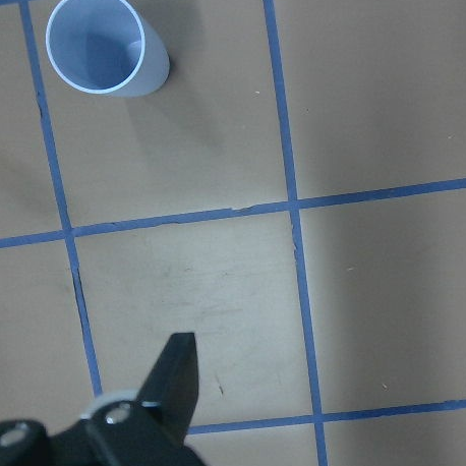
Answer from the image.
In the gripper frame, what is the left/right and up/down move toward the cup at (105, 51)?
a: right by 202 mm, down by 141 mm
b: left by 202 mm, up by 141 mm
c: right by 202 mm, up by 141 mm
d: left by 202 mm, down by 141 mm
b
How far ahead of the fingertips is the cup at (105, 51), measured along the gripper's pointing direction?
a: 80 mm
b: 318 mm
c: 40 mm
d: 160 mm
b
